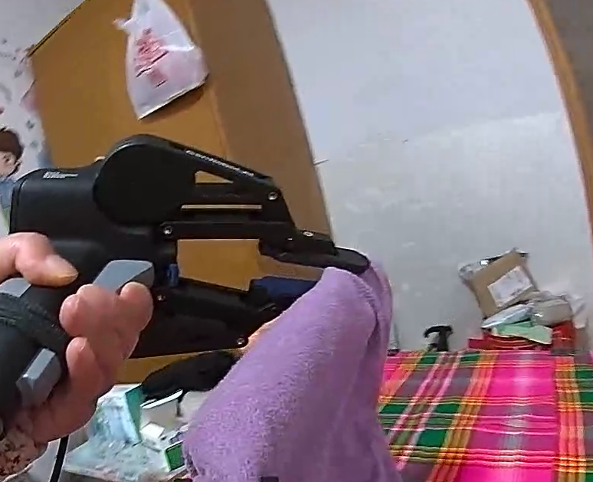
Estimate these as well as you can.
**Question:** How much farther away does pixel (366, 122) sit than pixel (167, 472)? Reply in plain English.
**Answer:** Taking pixel (167, 472) as the reference, pixel (366, 122) is farther away by 0.93 m.

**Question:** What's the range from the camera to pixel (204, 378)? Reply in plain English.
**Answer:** The image puts pixel (204, 378) at a depth of 1.02 m.

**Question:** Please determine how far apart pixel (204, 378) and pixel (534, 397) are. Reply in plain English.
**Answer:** Pixel (204, 378) and pixel (534, 397) sit about 0.72 m from each other.

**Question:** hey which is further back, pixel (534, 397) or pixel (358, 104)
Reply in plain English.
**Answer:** In terms of distance to the camera, between pixel (534, 397) and pixel (358, 104) the larger belongs to pixel (358, 104).

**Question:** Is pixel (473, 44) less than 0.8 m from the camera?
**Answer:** No

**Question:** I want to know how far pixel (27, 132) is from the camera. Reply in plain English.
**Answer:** The estimated depth of pixel (27, 132) from the camera is 1.65 m.

